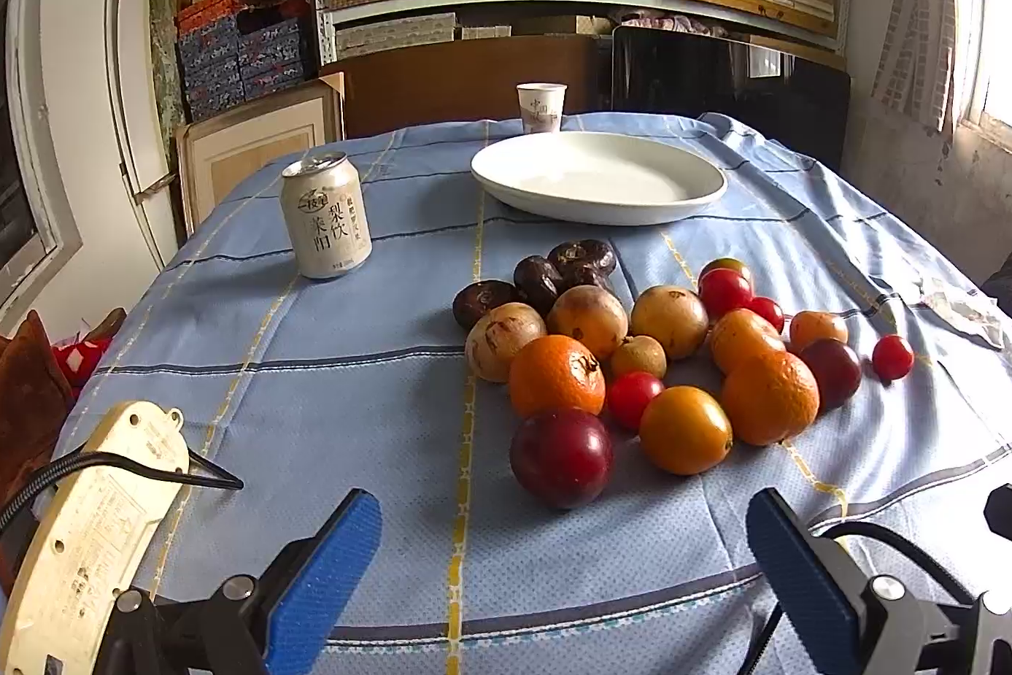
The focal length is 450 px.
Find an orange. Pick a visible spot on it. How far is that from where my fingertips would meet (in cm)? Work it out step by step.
Where the fingertips would meet: pixel (562, 486), depth ≈ 13.1 cm
Orange: pixel (554, 371), depth ≈ 18.7 cm
Ahead = object depth − fingertip depth = 18.7 − 13.1 = 5.6 cm
Right of the fingertips ≈ -0.3 cm
Down from the fingertips ≈ -3.4 cm
Distance = √(ahead² + right² + down²) = √(5.6² + (-0.3)² + (-3.4)²) = 6.6 cm
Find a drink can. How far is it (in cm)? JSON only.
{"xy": [323, 209], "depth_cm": 27.7}
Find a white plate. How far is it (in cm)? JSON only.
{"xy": [567, 176], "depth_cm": 46.0}
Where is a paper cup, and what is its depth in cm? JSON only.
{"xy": [542, 101], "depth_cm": 56.0}
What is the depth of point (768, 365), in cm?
18.3
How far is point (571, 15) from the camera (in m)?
1.150
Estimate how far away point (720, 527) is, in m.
0.163
